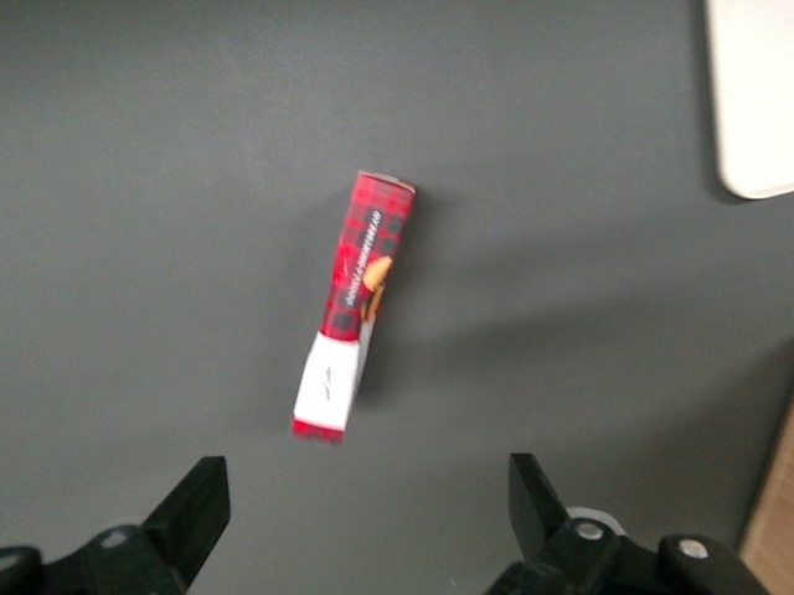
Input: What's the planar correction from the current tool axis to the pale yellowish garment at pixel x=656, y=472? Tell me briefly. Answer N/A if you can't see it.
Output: N/A
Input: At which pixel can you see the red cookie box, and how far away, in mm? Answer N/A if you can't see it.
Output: x=354, y=309, 344 mm
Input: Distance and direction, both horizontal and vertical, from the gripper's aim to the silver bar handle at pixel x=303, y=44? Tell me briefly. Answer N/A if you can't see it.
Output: N/A
